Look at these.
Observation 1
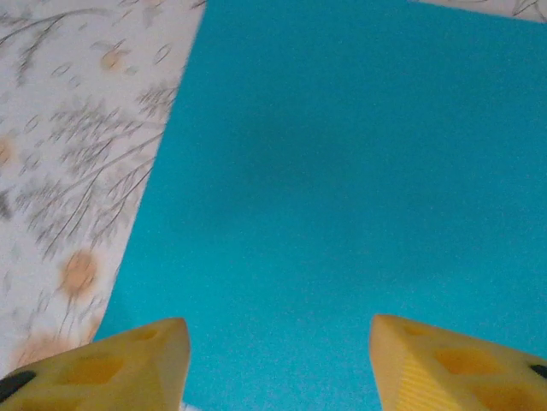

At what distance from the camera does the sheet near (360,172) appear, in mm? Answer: about 137 millimeters
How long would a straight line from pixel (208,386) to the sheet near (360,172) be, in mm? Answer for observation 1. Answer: about 112 millimeters
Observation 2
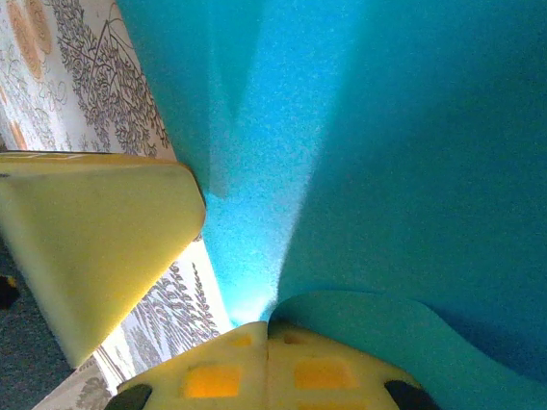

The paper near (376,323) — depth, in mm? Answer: about 68 millimeters
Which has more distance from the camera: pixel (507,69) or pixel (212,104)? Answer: pixel (212,104)
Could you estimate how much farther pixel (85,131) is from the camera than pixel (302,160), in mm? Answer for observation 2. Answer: about 98 millimeters
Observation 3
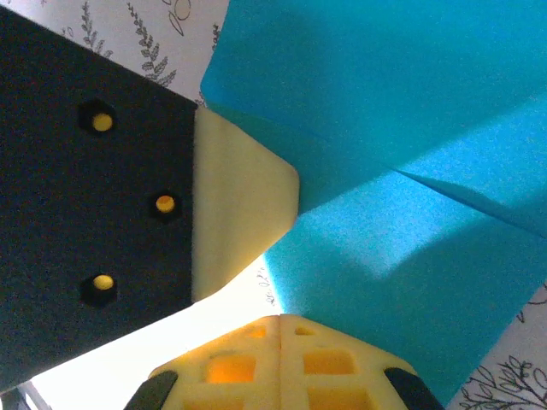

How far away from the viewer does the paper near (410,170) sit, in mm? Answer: about 75 millimeters
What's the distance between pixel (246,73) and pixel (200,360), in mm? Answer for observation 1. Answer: about 129 millimeters
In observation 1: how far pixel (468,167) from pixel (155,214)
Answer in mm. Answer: about 134 millimeters
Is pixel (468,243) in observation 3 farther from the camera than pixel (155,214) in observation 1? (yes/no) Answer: no
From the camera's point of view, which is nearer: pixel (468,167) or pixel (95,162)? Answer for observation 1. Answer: pixel (468,167)
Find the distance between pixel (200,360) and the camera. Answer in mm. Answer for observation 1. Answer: about 145 millimeters
